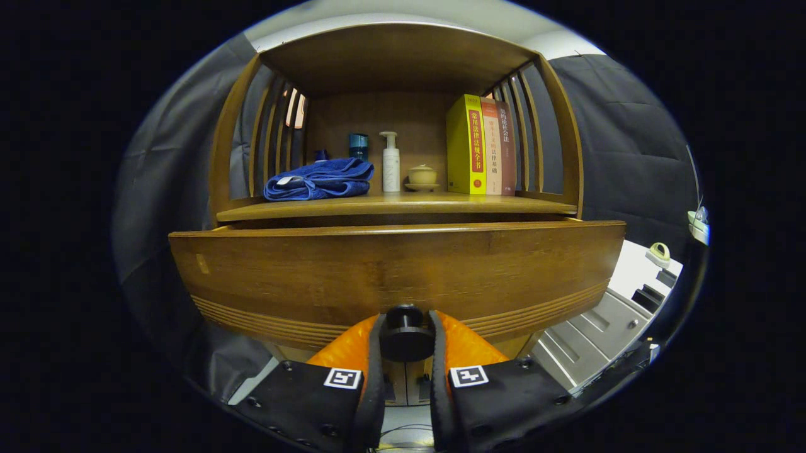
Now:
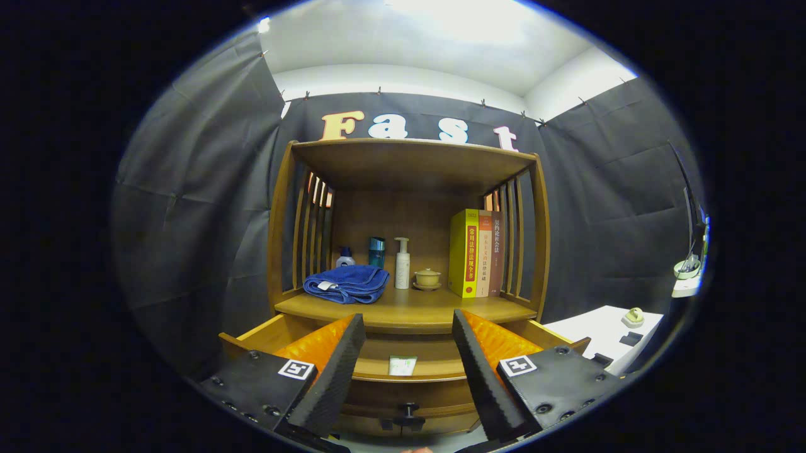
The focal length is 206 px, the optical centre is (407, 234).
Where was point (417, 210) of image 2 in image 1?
[405, 107]
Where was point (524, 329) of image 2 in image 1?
[560, 229]
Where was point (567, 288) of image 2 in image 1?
hidden
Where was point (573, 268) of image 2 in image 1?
hidden
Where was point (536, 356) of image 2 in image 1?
on the gripper
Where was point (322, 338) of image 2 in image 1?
on the gripper
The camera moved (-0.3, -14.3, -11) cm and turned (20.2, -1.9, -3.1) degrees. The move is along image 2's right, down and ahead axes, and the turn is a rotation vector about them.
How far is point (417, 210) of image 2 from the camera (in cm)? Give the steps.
In image 1: (405, 107)
Lens distortion: too large to triangulate
Depth ≈ 77.3 cm
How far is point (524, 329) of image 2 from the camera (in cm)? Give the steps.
In image 1: (560, 229)
Lens distortion: too large to triangulate
Depth ≈ 35.1 cm
